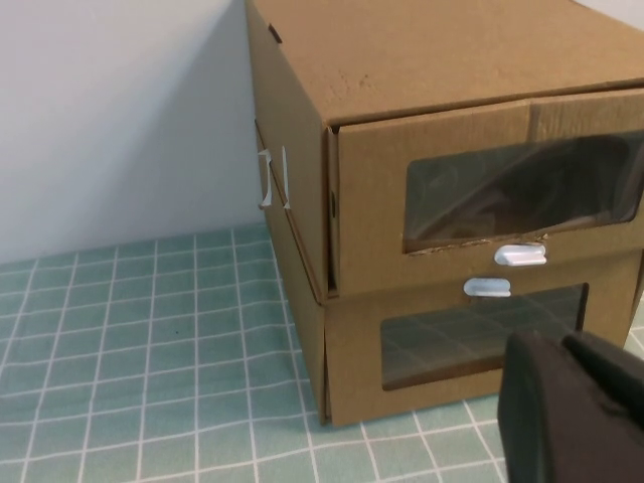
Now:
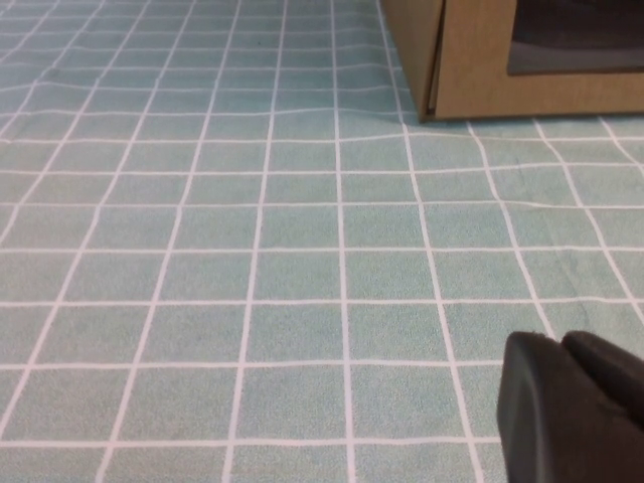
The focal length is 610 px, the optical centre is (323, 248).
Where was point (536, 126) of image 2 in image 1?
[414, 417]
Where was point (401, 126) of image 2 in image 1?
[307, 436]
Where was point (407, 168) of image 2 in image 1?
out of view
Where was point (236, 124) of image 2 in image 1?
[167, 452]
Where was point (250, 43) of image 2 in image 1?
[169, 334]
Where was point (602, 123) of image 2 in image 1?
[465, 405]
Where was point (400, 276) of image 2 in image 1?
out of view
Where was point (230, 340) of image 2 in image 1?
out of view
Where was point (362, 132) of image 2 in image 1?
[275, 447]
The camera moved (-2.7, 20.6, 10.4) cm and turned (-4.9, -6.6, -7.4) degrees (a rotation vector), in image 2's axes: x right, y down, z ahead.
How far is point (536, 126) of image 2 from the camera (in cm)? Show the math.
In image 1: (414, 417)
Lens distortion: small
Corrected for the turn = (414, 417) rotated by (4.9, 6.6, 7.4) degrees = (465, 380)
Parallax in y = 380 − 126 = 254 px
Pixels from centre = 380 − 248 = 132 px
Depth = (focal length × move down − pixels from centre × move ahead) ÷ parallax = (610 × 20.6 − 132 × 10.4) ÷ 254 = (12566 − 1372.8) ÷ 254 = 11193.2 ÷ 254 = 44.1 cm
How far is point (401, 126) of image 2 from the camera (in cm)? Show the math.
In image 1: (307, 436)
Lens distortion: small
Corrected for the turn = (307, 436) rotated by (4.9, 6.6, 7.4) degrees = (357, 381)
Parallax in y = 381 − 126 = 255 px
Pixels from centre = 381 − 248 = 133 px
Depth = (focal length × move down − pixels from centre × move ahead) ÷ parallax = (610 × 20.6 − 133 × 10.4) ÷ 255 = (12566 − 1383.2) ÷ 255 = 11182.8 ÷ 255 = 43.9 cm
